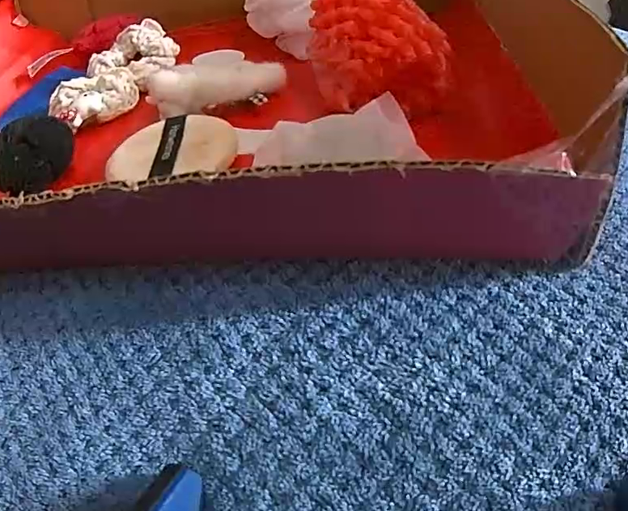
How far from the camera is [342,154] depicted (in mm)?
171

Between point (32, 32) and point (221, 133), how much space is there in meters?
0.276

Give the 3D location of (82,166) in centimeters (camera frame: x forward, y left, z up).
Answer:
(20.2, 10.4, 4.2)

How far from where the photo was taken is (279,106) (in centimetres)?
22.1

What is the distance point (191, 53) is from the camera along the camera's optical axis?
29.3 centimetres

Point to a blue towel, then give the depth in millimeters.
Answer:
(409, 381), 117 millimeters

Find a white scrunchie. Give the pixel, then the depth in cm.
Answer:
(116, 80), 22.4 cm

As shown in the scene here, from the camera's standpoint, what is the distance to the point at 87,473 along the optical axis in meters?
0.108

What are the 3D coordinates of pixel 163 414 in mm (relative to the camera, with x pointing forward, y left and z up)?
(119, 40, -39)

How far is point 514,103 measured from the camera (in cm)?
17.5

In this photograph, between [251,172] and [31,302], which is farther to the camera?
[31,302]

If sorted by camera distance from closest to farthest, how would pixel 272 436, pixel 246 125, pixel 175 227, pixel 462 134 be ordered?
pixel 272 436
pixel 175 227
pixel 462 134
pixel 246 125

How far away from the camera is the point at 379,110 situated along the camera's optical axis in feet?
0.600

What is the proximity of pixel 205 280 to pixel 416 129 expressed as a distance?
106 millimetres

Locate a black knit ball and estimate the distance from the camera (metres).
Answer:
(31,154), 0.171 metres

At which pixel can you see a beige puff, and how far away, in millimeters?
(174, 151), 180 millimeters

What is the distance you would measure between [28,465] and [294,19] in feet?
0.780

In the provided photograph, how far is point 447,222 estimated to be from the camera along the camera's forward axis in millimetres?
125

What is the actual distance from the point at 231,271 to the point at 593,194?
0.342 feet

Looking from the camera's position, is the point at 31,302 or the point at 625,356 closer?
the point at 625,356

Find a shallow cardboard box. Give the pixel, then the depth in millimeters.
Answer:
(215, 228), 131 millimeters

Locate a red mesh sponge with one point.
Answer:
[379,37]

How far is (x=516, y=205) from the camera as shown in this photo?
116 mm
